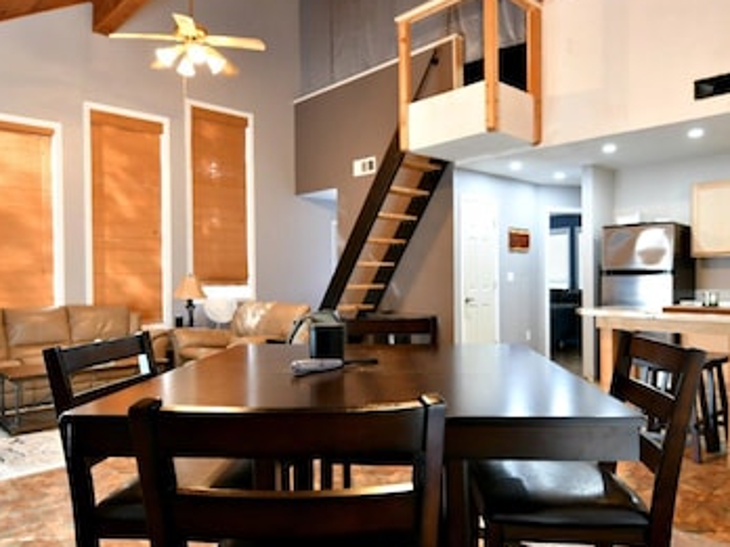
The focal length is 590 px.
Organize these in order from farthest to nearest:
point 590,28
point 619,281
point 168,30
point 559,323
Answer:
point 559,323 → point 168,30 → point 619,281 → point 590,28

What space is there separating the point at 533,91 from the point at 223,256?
14.0 ft

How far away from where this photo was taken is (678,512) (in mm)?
2641

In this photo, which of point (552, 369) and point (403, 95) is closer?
point (552, 369)

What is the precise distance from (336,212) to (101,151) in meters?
2.85

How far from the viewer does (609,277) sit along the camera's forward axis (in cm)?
567

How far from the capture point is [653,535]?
127 centimetres

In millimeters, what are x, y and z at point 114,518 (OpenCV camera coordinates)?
(-577, 567, 1354)

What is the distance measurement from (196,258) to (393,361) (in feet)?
19.1

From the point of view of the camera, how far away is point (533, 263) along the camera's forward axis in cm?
731

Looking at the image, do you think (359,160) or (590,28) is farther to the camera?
(359,160)

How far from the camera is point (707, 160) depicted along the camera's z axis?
5.44 metres

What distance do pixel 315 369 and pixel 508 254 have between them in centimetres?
566

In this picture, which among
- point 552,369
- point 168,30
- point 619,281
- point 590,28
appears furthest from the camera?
point 168,30

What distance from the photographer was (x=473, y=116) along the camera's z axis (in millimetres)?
4752

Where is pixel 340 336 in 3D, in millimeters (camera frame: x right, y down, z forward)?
(-68, 183, 1688)

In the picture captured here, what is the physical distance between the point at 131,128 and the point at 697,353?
662 cm

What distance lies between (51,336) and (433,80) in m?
4.64

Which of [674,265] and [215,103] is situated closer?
[674,265]

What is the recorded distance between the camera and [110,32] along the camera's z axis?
6.46 meters

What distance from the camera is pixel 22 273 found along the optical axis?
6018 millimetres

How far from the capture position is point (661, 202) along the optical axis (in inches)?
226

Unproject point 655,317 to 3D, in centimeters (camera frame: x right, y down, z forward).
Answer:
(177, 27, 353)
